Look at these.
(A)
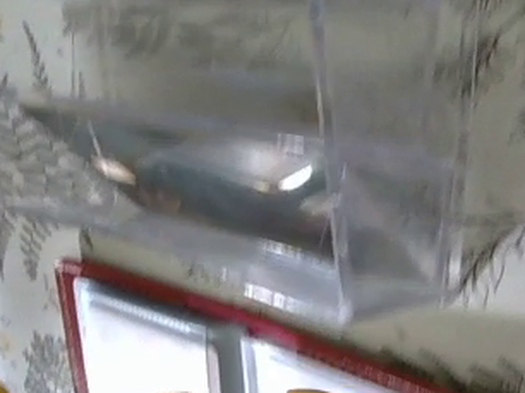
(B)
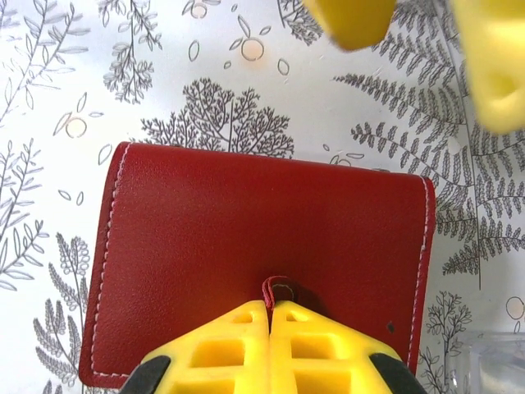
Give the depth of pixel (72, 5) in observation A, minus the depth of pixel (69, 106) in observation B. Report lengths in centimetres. 8.2
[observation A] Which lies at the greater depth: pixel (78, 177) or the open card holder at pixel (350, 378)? pixel (78, 177)
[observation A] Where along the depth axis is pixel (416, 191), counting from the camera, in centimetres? 15.0
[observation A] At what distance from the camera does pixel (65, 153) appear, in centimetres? 22.3
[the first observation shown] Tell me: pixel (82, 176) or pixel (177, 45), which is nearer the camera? pixel (177, 45)
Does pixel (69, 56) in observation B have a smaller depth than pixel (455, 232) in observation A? yes
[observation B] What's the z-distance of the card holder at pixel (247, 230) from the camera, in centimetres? 9.8
